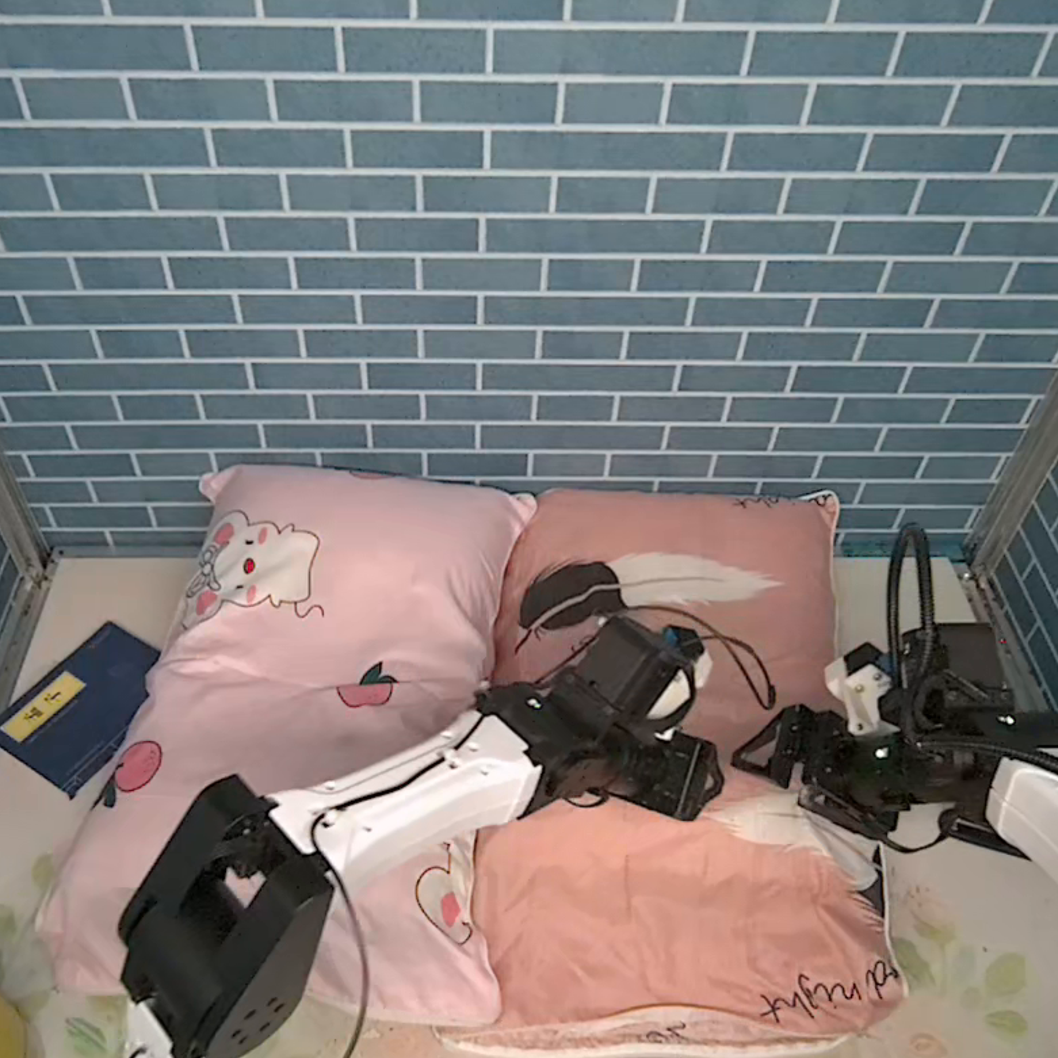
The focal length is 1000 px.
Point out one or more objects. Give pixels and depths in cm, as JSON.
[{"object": "dark blue notebook", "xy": [72, 725], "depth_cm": 106.1}]
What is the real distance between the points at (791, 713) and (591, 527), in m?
0.42
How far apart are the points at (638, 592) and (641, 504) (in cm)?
14.3
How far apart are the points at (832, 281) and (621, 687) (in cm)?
55.7
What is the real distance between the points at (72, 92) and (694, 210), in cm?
56.1
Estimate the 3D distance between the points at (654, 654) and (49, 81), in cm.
70.5
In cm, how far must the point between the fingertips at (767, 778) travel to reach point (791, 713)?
9.9
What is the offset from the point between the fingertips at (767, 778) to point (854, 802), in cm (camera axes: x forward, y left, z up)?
-9.6, -4.0, -0.6
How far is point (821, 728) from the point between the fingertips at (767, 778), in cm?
11.1
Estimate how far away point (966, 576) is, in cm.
124.5
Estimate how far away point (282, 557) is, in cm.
104.2
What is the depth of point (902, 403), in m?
1.10
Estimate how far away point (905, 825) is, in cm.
90.1
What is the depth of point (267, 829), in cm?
53.4
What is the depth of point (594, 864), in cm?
88.8
